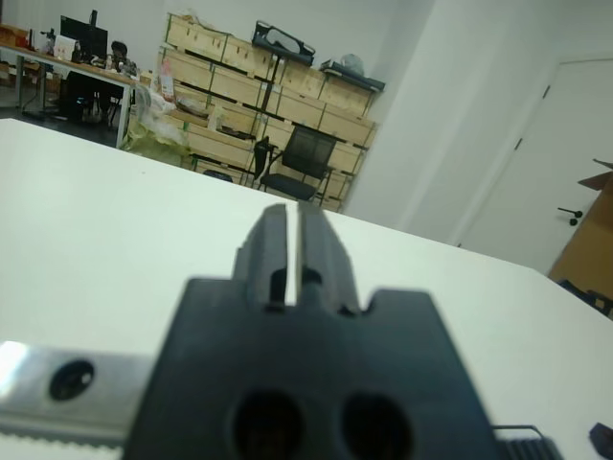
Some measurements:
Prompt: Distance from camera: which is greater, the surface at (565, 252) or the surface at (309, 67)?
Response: The surface at (309, 67)

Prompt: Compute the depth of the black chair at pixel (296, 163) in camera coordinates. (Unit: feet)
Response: About 8.4 feet

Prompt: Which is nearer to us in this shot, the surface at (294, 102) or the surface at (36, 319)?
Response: The surface at (36, 319)

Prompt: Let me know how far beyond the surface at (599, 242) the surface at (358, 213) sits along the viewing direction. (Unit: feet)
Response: About 4.0 feet

